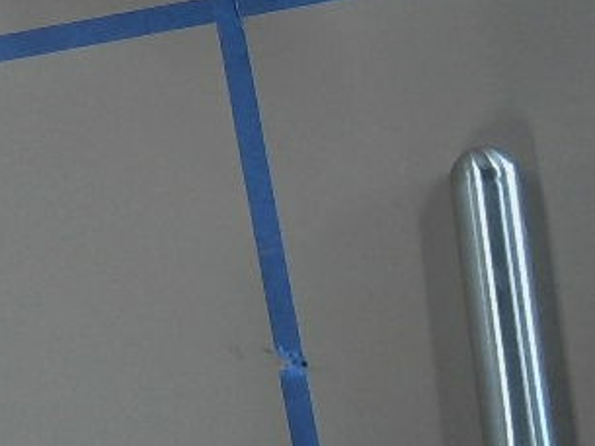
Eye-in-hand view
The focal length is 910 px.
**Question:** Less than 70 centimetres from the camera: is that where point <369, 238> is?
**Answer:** Yes

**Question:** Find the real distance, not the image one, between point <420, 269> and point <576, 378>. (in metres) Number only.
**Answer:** 0.071

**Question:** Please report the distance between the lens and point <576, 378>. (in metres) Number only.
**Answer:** 0.343

